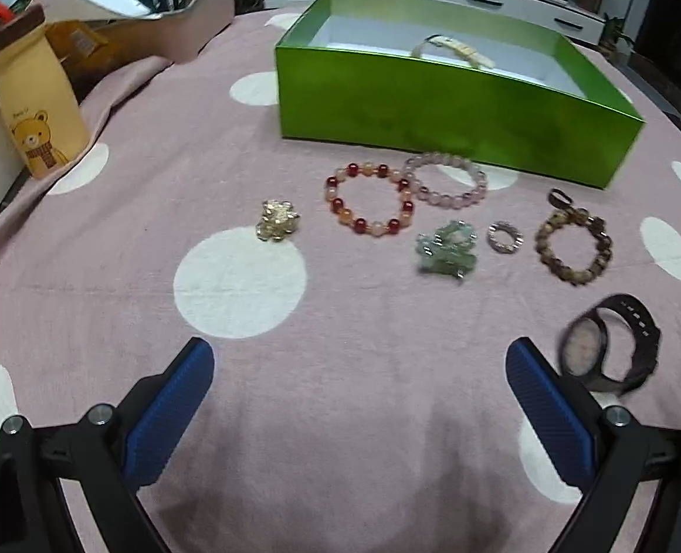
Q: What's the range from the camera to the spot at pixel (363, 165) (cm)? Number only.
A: 23.1
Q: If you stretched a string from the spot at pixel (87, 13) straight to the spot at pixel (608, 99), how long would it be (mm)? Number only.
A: 502
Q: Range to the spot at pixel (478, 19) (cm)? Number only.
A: 30.3
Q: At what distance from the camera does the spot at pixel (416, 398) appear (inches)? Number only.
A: 6.1
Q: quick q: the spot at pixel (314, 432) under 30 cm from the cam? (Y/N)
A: Y
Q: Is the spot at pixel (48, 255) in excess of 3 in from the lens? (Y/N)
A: Y
